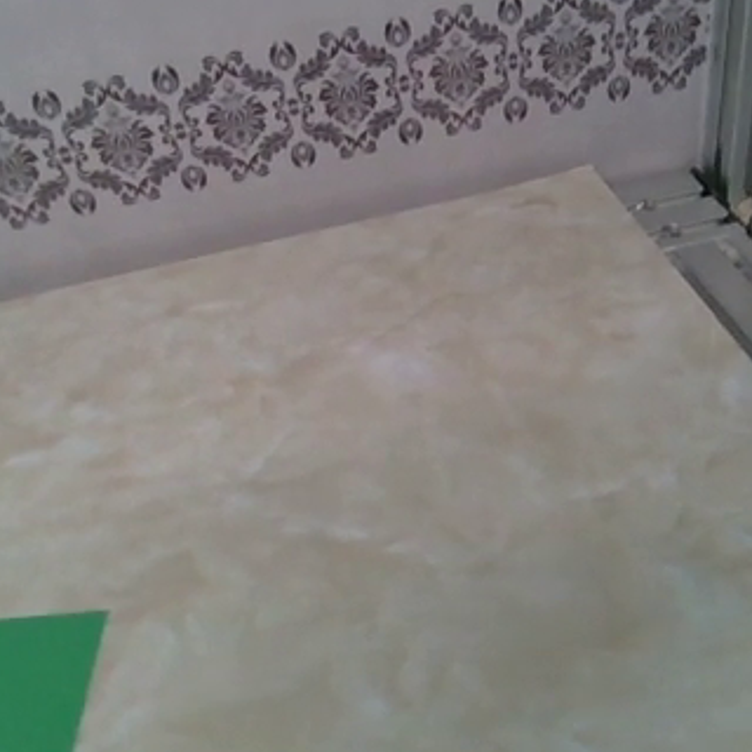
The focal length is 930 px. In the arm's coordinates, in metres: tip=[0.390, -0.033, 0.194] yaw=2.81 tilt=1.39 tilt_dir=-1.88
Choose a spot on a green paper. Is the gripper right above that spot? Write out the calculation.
Green paper: at (17, 675)
Where the gripper would land: below the picture
Gap right in the picture ≈ -0.142 m
Gap up in the picture ≈ 0.127 m
Picture right, in the arm's axes = (cos(yaw), sin(yaw)) = (cos(2.81), sin(2.81)) = (-0.946, 0.326)
Picture up, in the arm's axes = (-sin(yaw), cos(yaw)) = (-0.326, -0.946)
Move = gap right * picture right + gap up * picture up = -0.142 * (-0.946, 0.326) + 0.127 * (-0.326, -0.946) = (0.093, -0.166) m
New position = tip + move = (0.390, -0.033) + (0.093, -0.166) = (0.483, -0.199) m
Length of the move = sqrt(0.093^2 + (-0.166)^2) = 0.190 m
Lined up (within 0.02 m)? 0.190 >= 0.02, so no
